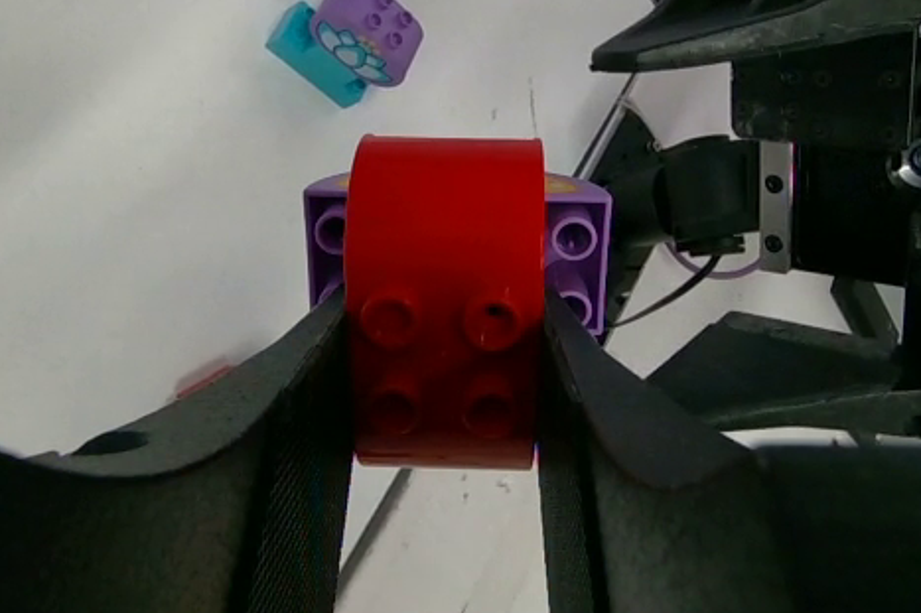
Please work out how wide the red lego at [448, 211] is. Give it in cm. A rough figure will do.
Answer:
Around 3 cm
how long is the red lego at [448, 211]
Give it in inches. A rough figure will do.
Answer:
Around 2 in
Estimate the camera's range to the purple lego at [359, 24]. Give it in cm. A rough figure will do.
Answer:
Around 42 cm
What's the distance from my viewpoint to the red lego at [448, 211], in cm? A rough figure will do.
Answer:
Around 12 cm
